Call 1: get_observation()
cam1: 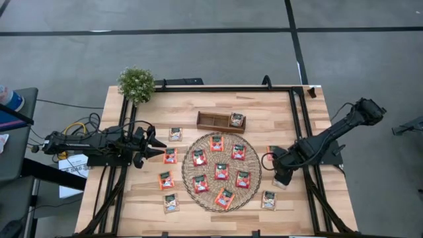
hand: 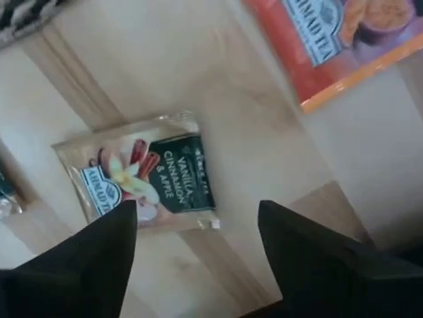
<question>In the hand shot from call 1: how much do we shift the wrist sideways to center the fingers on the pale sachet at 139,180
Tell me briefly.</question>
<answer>Looks like 2.8 centimeters left.</answer>
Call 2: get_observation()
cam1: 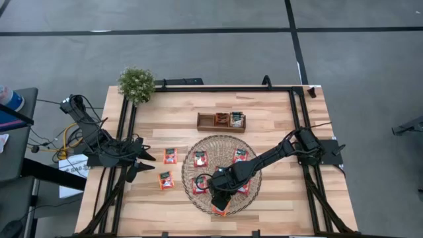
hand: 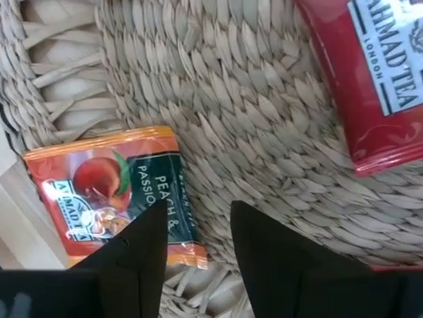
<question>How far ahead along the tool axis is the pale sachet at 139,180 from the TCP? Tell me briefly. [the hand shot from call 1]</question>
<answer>4.6 centimeters ahead.</answer>
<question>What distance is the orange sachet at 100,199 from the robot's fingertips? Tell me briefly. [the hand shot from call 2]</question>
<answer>My estimate: 4.5 centimeters.</answer>
